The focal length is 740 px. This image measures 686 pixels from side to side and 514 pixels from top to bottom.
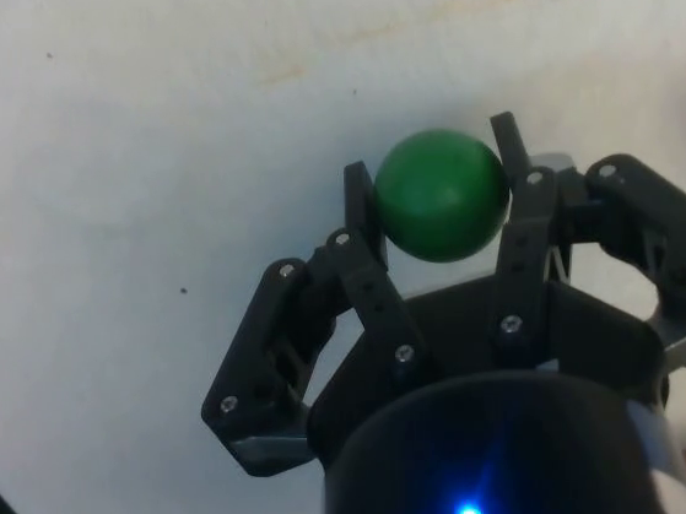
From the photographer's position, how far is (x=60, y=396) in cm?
38.5

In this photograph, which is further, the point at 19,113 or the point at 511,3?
the point at 19,113

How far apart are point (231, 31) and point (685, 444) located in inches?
11.46

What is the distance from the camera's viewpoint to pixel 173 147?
12.10 inches

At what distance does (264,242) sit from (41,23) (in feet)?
0.395

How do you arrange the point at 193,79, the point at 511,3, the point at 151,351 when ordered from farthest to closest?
the point at 151,351
the point at 193,79
the point at 511,3

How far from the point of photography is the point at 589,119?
0.950 ft

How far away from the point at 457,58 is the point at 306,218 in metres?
0.091

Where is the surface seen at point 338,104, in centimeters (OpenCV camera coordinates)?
(-0.2, -5.9, 29.3)

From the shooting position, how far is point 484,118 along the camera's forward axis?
0.292m

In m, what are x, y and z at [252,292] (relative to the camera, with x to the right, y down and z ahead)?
(-0.042, 0.016, 0.343)

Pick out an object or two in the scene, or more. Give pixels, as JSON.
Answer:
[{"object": "ball", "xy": [441, 195]}]

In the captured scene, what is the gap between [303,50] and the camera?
283 millimetres

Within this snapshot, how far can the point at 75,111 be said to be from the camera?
0.302 meters

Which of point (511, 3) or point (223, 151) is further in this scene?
point (223, 151)

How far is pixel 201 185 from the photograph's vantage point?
0.316 metres

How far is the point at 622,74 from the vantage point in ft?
0.917

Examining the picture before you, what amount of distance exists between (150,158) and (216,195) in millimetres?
30
